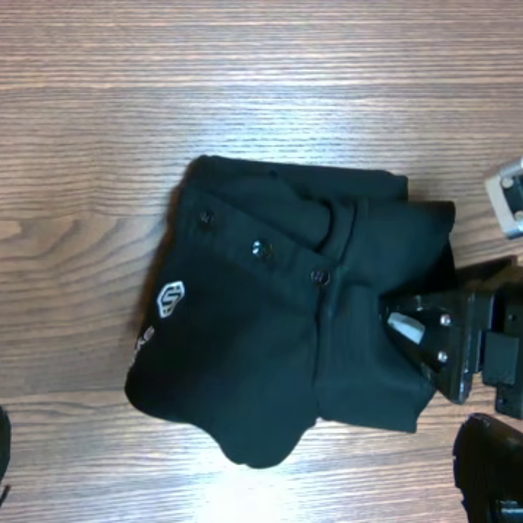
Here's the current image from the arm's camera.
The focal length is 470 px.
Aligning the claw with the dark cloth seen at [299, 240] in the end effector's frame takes 3.9 cm right and 4.1 cm down.
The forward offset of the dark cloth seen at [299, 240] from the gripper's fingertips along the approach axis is 19.1 cm.
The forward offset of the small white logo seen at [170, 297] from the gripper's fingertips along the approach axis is 18.6 cm.
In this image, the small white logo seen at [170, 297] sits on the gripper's left.
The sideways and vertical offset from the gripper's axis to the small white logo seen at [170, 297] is 4.1 cm left and 7.8 cm down.
